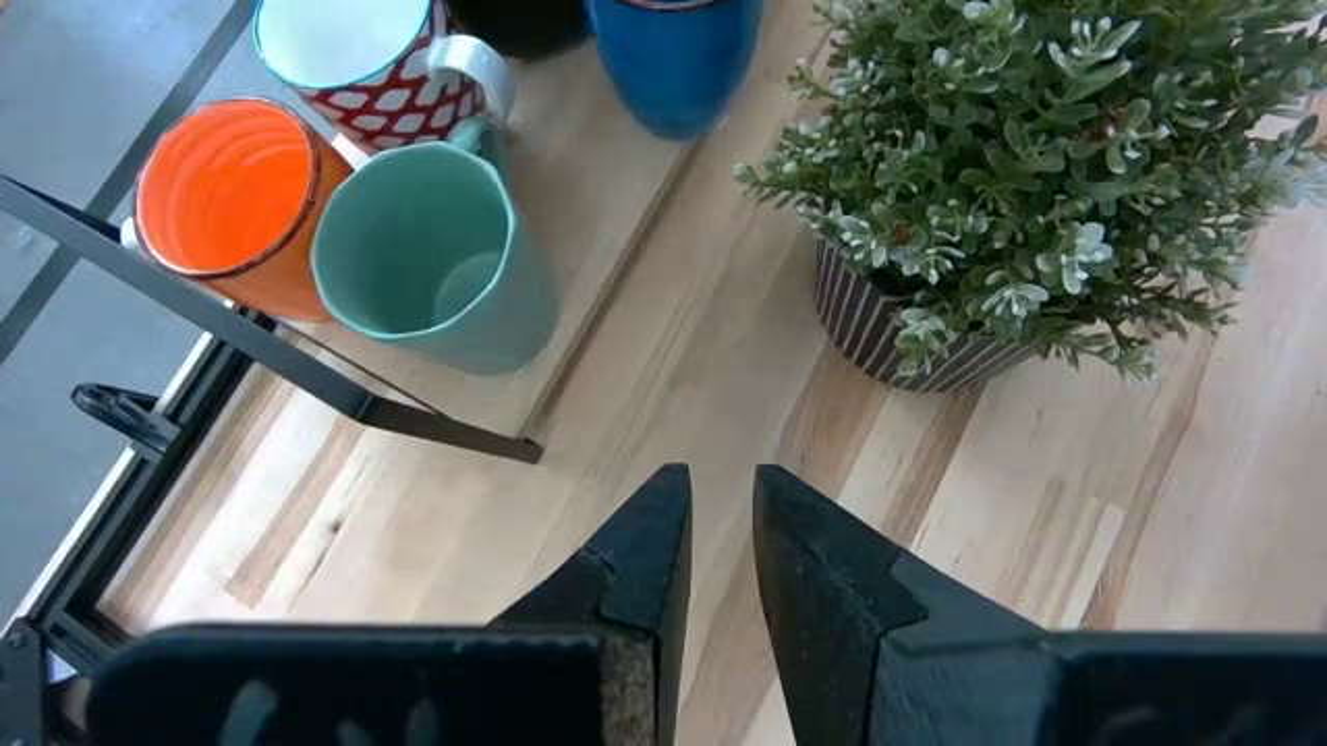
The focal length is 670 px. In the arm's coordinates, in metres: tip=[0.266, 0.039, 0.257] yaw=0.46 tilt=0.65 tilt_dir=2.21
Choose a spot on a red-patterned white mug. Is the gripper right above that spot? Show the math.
Red-patterned white mug: pixel (394, 75)
Spot straight below the gripper: (756, 556)
Offset right in the image ~ -0.147 m
Offset up in the image ~ 0.199 m
Image right, in the arm's axes = (cos(yaw), sin(yaw)) = (cos(0.46), sin(0.46)) = (0.896, 0.444)
Image up, in the arm's axes = (-sin(yaw), cos(yaw)) = (-0.444, 0.896)
Move = offset right * image right + offset up * image up = -0.147 * (0.896, 0.444) + 0.199 * (-0.444, 0.896) = (-0.220, 0.113) m
Target = tip + move = (0.266, 0.039) + (-0.220, 0.113) = (0.046, 0.152) m
Distance to move = sqrt((-0.220)**2 + 0.113**2) = 0.247 m
Lined up (within 0.02 m)? 0.247 >= 0.02, so no
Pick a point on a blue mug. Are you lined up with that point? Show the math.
Blue mug: pixel (674, 42)
Spot straight below the gripper: (756, 556)
Offset right in the image ~ -0.027 m
Offset up in the image ~ 0.229 m
Image right, in the arm's axes = (cos(yaw), sin(yaw)) = (cos(0.46), sin(0.46)) = (0.896, 0.444)
Image up, in the arm's axes = (-sin(yaw), cos(yaw)) = (-0.444, 0.896)
Move = offset right * image right + offset up * image up = -0.027 * (0.896, 0.444) + 0.229 * (-0.444, 0.896) = (-0.126, 0.193) m
Target = tip + move = (0.266, 0.039) + (-0.126, 0.193) = (0.140, 0.232) m
Distance to move = sqrt((-0.126)**2 + 0.193**2) = 0.230 m
Lined up (within 0.02 m)? 0.230 >= 0.02, so no
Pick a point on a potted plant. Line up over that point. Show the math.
Potted plant: pixel (1029, 177)
Spot straight below the gripper: (756, 556)
Offset right in the image ~ 0.087 m
Offset up in the image ~ 0.100 m
Image right, in the arm's axes = (cos(yaw), sin(yaw)) = (cos(0.46), sin(0.46)) = (0.896, 0.444)
Image up, in the arm's axes = (-sin(yaw), cos(yaw)) = (-0.444, 0.896)
Move = offset right * image right + offset up * image up = 0.087 * (0.896, 0.444) + 0.100 * (-0.444, 0.896) = (0.034, 0.128) m
Target = tip + move = (0.266, 0.039) + (0.034, 0.128) = (0.300, 0.167) m
Distance to move = sqrt(0.034**2 + 0.128**2) = 0.132 m
Lined up before the move (within 0.02 m)? 0.132 >= 0.02, so no
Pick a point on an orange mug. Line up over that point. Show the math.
Orange mug: pixel (241, 175)
Spot straight below the gripper: (756, 556)
Offset right in the image ~ -0.226 m
Offset up in the image ~ 0.164 m
Image right, in the arm's axes = (cos(yaw), sin(yaw)) = (cos(0.46), sin(0.46)) = (0.896, 0.444)
Image up, in the arm's axes = (-sin(yaw), cos(yaw)) = (-0.444, 0.896)
Move = offset right * image right + offset up * image up = -0.226 * (0.896, 0.444) + 0.164 * (-0.444, 0.896) = (-0.275, 0.047) m
Target = tip + move = (0.266, 0.039) + (-0.275, 0.047) = (-0.009, 0.086) m
Distance to move = sqrt((-0.275)**2 + 0.047**2) = 0.279 m
Lined up before the move (within 0.02 m)? 0.279 >= 0.02, so no
